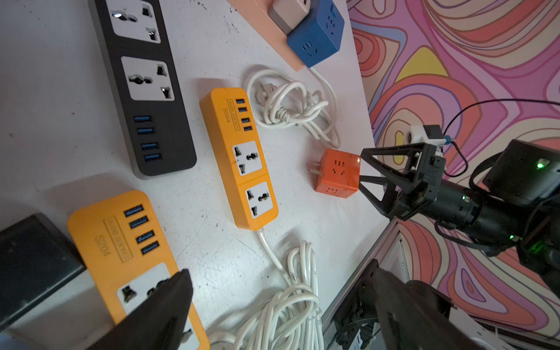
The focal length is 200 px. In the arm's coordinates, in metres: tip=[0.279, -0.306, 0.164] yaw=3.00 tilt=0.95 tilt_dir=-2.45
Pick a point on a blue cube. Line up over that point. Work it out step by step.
Blue cube: at (313, 40)
Where the gripper would land: (182, 244)
Offset right in the image ≈ 0.138 m
Offset up in the image ≈ 0.263 m
Image right, in the arm's axes = (cos(yaw), sin(yaw)) = (cos(3.00), sin(3.00)) = (-0.990, 0.141)
Image up, in the arm's axes = (-sin(yaw), cos(yaw)) = (-0.141, -0.990)
Move = offset right * image right + offset up * image up = 0.138 * (-0.990, 0.141) + 0.263 * (-0.141, -0.990) = (-0.174, -0.241) m
Target = tip + move = (0.279, -0.306) + (-0.174, -0.241) = (0.105, -0.547) m
Distance to move = sqrt((-0.174)^2 + (-0.241)^2) = 0.297 m
Lined up before the move (within 0.02 m)? 0.297 >= 0.02, so no
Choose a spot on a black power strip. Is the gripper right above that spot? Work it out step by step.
Black power strip: at (129, 24)
Where the gripper would land: (182, 244)
Offset right in the image ≈ -0.067 m
Offset up in the image ≈ 0.177 m
Image right, in the arm's axes = (cos(yaw), sin(yaw)) = (cos(3.00), sin(3.00)) = (-0.990, 0.141)
Image up, in the arm's axes = (-sin(yaw), cos(yaw)) = (-0.141, -0.990)
Move = offset right * image right + offset up * image up = -0.067 * (-0.990, 0.141) + 0.177 * (-0.141, -0.990) = (0.041, -0.185) m
Target = tip + move = (0.279, -0.306) + (0.041, -0.185) = (0.320, -0.491) m
Distance to move = sqrt(0.041^2 + (-0.185)^2) = 0.189 m
Lined up (within 0.02 m)? 0.189 >= 0.02, so no
